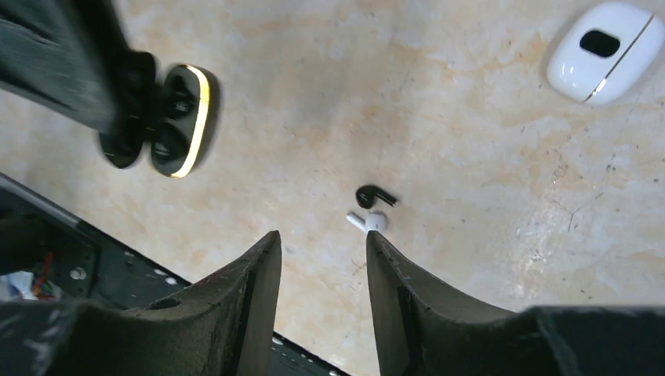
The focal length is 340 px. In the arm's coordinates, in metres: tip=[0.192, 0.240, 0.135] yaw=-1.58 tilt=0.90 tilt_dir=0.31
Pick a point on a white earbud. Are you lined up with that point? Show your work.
White earbud: at (375, 218)
Spot straight below the gripper: (382, 213)
Error right in the image ≈ -0.004 m
Error up in the image ≈ -0.003 m
Image right, in the arm's axes = (cos(yaw), sin(yaw)) = (cos(-1.58), sin(-1.58)) = (-0.009, -1.000)
Image up, in the arm's axes = (-sin(yaw), cos(yaw)) = (1.000, -0.009)
Move = error right × image right + error up × image up = -0.004 × (-0.009, -1.000) + (-0.003) × (1.000, -0.009) = (-0.003, 0.004) m
New position = tip + move = (0.192, 0.240) + (-0.003, 0.004) = (0.189, 0.244) m
Length of the move = √((-0.003)² + 0.004²) = 0.005 m
Lined up (within 0.02 m)? 0.005 < 0.02, so yes
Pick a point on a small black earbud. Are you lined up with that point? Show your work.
Small black earbud: at (368, 192)
Spot straight below the gripper: (382, 213)
Error right in the image ≈ -0.010 m
Error up in the image ≈ 0.017 m
Image right, in the arm's axes = (cos(yaw), sin(yaw)) = (cos(-1.58), sin(-1.58)) = (-0.009, -1.000)
Image up, in the arm's axes = (-sin(yaw), cos(yaw)) = (1.000, -0.009)
Move = error right × image right + error up × image up = -0.010 × (-0.009, -1.000) + 0.017 × (1.000, -0.009) = (0.017, 0.010) m
New position = tip + move = (0.192, 0.240) + (0.017, 0.010) = (0.209, 0.250) m
Length of the move = √(0.017² + 0.010²) = 0.01972 m
Lined up (within 0.02 m)? 0.01972 < 0.02, so yes
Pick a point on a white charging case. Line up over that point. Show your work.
White charging case: at (605, 52)
Spot straight below the gripper: (382, 213)
Error right in the image ≈ 0.130 m
Error up in the image ≈ 0.097 m
Image right, in the arm's axes = (cos(yaw), sin(yaw)) = (cos(-1.58), sin(-1.58)) = (-0.009, -1.000)
Image up, in the arm's axes = (-sin(yaw), cos(yaw)) = (1.000, -0.009)
Move = error right × image right + error up × image up = 0.130 × (-0.009, -1.000) + 0.097 × (1.000, -0.009) = (0.096, -0.131) m
New position = tip + move = (0.192, 0.240) + (0.096, -0.131) = (0.288, 0.109) m
Length of the move = √(0.096² + (-0.131)²) = 0.162 m
Already lined up (within 0.02 m)? 0.162 ≥ 0.02, so no
